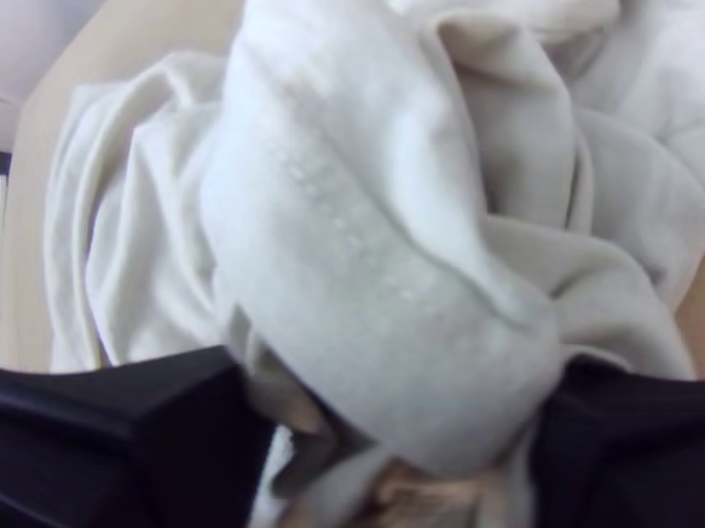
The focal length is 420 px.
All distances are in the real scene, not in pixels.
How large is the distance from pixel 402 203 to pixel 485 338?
24 millimetres

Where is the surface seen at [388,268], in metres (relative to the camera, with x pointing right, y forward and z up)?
(0.005, 0.061, -0.001)

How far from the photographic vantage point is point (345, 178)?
0.063 metres

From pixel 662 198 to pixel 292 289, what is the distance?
3.36 inches

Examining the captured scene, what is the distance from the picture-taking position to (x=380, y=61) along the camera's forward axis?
0.062 metres

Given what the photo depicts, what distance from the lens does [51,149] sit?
0.355 m

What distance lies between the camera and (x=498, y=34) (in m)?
0.073

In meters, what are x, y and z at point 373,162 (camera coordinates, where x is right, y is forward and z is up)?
(0.003, 0.063, 0.016)

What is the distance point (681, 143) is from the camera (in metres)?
0.082

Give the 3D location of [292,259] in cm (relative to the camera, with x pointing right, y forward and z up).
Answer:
(-0.9, 6.3, 0.1)

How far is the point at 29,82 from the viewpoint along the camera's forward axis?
66.2cm

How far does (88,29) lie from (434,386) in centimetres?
50.5

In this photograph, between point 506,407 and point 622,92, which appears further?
point 622,92

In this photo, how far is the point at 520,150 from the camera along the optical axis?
0.080m

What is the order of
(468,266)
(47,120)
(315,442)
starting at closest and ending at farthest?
(468,266) < (315,442) < (47,120)

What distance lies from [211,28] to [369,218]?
19.8cm

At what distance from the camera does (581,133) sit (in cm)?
8.2

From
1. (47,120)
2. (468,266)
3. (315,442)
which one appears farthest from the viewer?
(47,120)

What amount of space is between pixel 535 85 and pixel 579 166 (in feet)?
0.069

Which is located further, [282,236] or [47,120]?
[47,120]

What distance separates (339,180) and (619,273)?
0.190 feet

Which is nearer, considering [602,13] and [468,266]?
[468,266]

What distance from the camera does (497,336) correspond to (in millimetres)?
60
